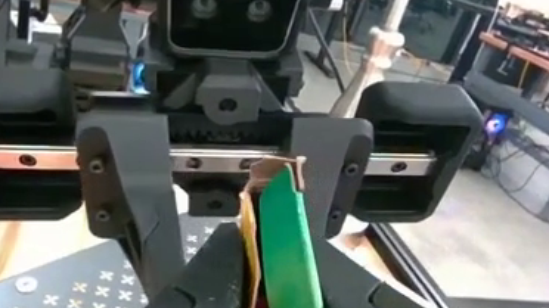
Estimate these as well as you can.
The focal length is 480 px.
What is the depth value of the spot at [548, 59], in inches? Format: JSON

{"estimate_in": 127.8}

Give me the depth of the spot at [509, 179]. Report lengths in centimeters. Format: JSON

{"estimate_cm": 334.1}

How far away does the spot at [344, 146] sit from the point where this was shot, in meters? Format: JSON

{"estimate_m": 0.156}

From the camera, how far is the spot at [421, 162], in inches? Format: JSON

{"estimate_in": 7.6}

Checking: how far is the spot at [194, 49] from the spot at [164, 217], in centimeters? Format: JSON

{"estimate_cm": 5.9}

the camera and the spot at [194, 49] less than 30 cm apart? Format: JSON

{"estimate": true}

